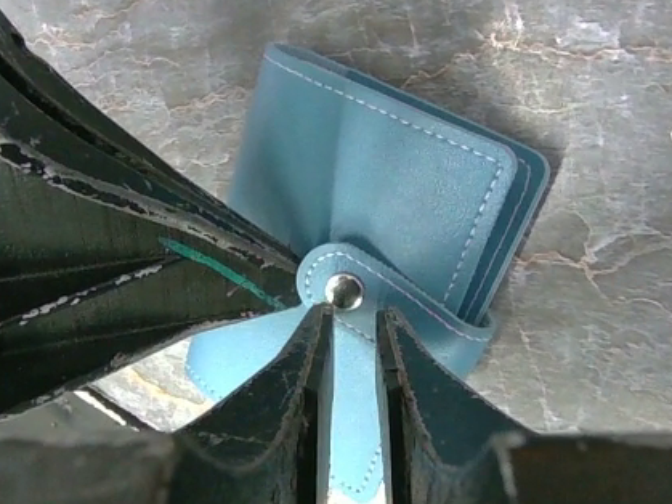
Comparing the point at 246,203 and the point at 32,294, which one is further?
the point at 246,203

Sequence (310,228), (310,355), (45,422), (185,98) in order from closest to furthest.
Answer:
(310,355)
(310,228)
(185,98)
(45,422)

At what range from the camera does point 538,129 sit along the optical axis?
143mm

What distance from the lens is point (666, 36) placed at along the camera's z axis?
0.413 feet

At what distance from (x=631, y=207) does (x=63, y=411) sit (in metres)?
0.24

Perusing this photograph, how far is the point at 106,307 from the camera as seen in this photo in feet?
0.46

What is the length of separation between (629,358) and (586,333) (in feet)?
0.04

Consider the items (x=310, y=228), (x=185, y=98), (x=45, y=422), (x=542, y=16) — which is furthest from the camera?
(x=45, y=422)

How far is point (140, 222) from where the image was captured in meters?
0.13

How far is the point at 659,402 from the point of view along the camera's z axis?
142 millimetres

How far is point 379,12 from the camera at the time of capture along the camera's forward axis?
6.21 inches

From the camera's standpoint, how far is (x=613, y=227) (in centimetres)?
13.9

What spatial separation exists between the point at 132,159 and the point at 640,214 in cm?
11.0

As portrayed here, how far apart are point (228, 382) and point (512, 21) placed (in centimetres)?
12.4

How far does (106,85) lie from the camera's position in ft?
0.70

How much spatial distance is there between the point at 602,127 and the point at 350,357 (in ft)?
0.27

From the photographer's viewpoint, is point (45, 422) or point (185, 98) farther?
point (45, 422)

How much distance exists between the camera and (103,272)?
0.437 ft

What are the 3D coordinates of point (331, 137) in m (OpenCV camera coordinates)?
(-0.001, -0.027, 0.150)

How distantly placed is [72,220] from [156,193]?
1.7cm

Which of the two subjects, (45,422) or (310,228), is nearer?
(310,228)

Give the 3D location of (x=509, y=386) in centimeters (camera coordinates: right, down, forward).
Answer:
(4.5, 3.5, 16.1)

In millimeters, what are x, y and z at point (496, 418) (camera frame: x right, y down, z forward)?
(21, 22, 83)
